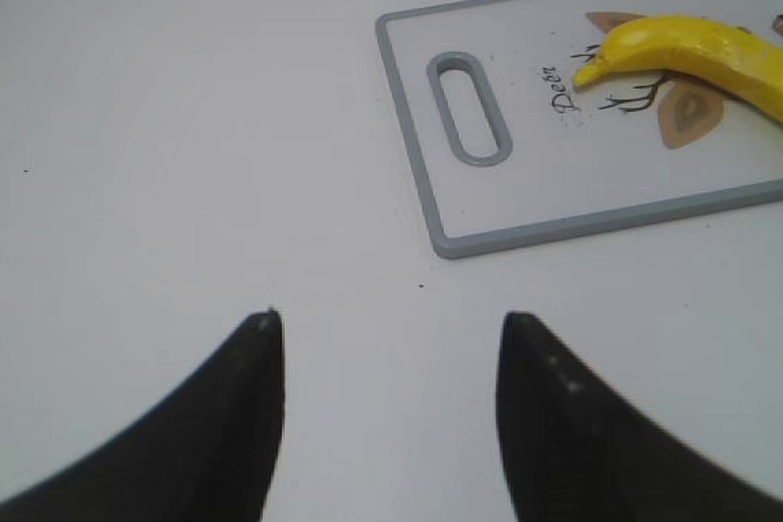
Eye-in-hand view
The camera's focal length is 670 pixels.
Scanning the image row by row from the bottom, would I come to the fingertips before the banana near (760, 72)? yes
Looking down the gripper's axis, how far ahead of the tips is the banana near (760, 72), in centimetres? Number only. 31.7
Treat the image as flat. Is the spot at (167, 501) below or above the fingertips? below
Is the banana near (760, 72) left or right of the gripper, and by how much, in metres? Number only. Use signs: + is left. -0.233
